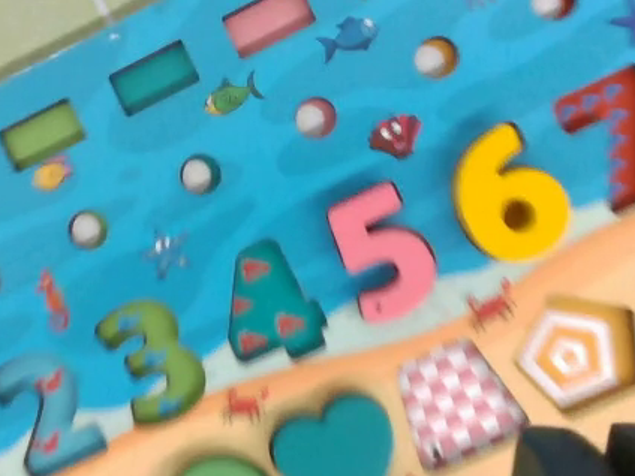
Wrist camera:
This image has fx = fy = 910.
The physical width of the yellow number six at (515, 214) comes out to 3.6 cm.
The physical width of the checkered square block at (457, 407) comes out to 2.9 cm.
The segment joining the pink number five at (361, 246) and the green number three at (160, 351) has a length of 7.0 cm.
